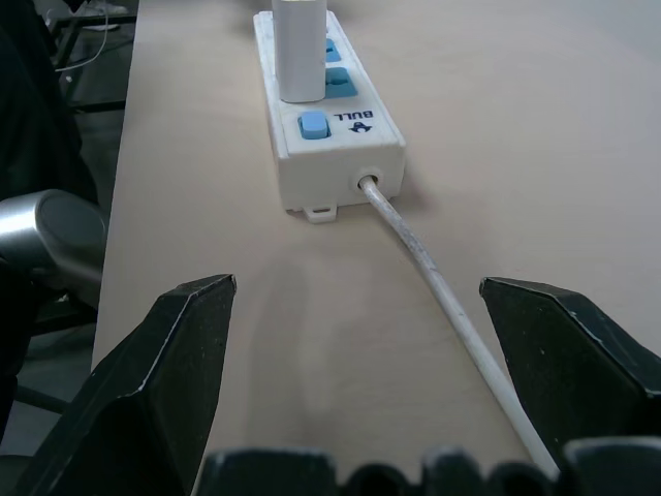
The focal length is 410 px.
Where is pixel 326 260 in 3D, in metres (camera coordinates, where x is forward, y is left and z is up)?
(0.190, -0.001, -0.006)

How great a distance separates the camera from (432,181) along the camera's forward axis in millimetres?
221

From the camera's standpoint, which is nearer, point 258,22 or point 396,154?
point 396,154

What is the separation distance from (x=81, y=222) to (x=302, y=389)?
0.32m

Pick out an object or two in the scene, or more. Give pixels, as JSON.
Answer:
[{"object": "thin white cord", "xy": [434, 279]}]

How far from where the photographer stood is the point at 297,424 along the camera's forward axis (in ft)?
0.45

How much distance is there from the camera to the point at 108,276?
179 millimetres

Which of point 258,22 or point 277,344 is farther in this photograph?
point 258,22

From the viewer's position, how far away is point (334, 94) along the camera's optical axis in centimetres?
21.0

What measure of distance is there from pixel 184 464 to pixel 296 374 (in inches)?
3.34

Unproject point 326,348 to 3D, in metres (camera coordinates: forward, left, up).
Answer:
(0.158, -0.001, -0.039)

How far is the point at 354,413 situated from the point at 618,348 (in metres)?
0.10

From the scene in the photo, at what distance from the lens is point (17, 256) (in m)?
0.33

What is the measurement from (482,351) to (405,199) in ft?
0.29

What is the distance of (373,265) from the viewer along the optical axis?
0.621 feet

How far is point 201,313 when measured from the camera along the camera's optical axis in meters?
0.08

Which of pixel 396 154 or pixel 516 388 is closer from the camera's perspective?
pixel 516 388

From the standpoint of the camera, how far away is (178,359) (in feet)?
0.22
